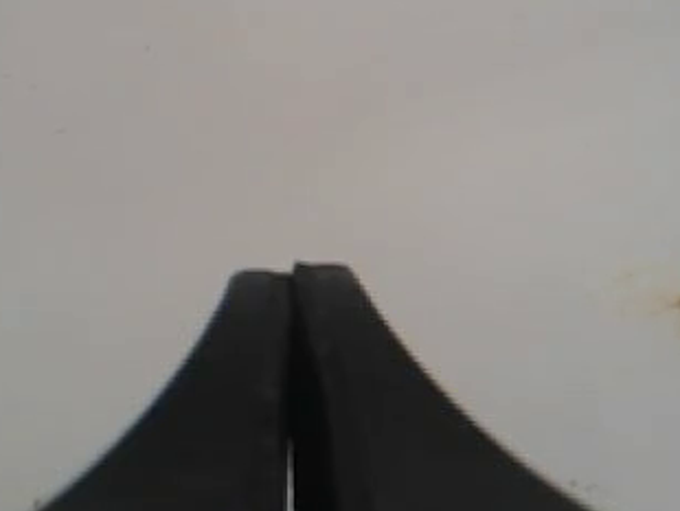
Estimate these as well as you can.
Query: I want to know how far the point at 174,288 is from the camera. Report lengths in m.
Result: 0.328 meters.
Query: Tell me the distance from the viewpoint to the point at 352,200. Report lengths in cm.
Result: 32.1 centimeters.
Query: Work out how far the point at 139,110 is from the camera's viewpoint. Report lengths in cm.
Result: 37.3 centimeters.
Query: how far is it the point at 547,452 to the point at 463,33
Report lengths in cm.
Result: 13.6 centimeters.
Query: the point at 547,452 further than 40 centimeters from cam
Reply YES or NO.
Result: NO.
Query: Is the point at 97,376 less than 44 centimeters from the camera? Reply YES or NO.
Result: YES.
